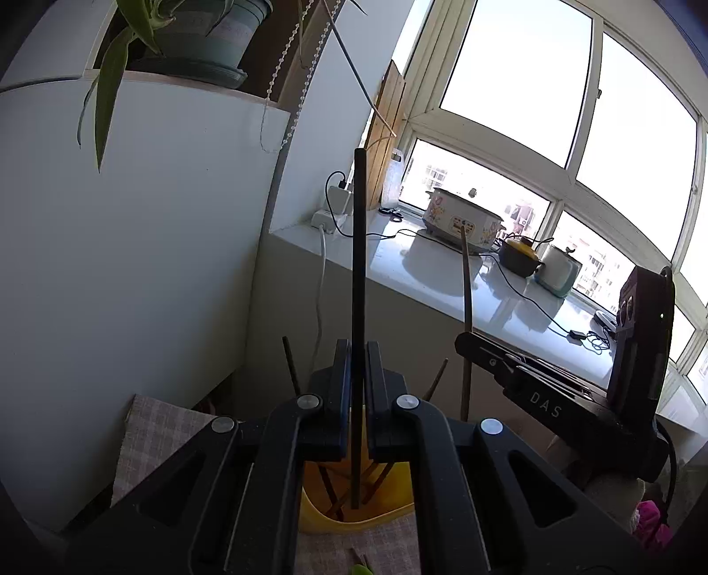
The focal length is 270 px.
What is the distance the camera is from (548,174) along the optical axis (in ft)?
2.69

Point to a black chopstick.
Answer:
(359,275)

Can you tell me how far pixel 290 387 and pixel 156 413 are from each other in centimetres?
30.4

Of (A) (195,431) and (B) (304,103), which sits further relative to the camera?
(B) (304,103)

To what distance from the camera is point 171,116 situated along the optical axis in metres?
0.18

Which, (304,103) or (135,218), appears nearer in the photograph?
(135,218)

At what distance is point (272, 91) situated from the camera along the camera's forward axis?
0.33 metres

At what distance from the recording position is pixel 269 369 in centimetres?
53.9

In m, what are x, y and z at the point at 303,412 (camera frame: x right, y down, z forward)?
(-0.015, 0.039, 0.072)

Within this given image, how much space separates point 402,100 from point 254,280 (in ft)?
2.28

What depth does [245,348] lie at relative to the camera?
1.795ft

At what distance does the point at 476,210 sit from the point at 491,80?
62.4cm

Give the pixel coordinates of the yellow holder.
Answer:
[318,508]

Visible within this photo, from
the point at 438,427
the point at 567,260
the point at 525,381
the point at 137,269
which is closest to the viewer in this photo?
the point at 438,427

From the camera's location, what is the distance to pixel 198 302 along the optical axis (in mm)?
348

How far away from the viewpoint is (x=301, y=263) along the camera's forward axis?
429 millimetres

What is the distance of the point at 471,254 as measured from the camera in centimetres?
79.8

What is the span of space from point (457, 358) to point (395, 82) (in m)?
0.69

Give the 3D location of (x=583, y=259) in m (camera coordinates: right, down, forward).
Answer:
(1.017, -0.087, 0.894)
